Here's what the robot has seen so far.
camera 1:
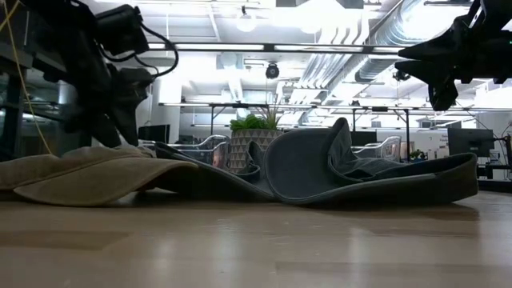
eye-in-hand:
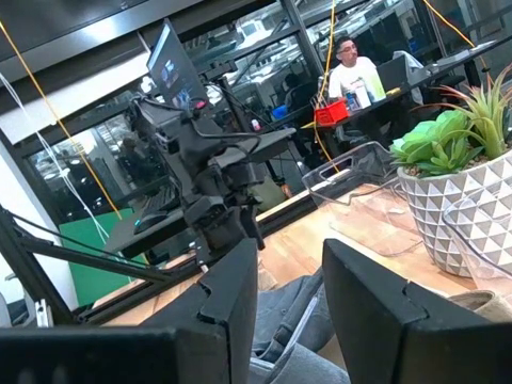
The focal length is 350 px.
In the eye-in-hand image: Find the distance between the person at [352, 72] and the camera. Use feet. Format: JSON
{"estimate_ft": 8.5}
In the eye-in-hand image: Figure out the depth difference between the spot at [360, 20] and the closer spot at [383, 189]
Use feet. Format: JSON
{"estimate_ft": 9.2}
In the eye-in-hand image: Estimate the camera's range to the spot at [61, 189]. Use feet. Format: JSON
{"estimate_ft": 10.4}
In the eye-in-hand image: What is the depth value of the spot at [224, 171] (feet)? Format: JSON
{"estimate_ft": 1.9}
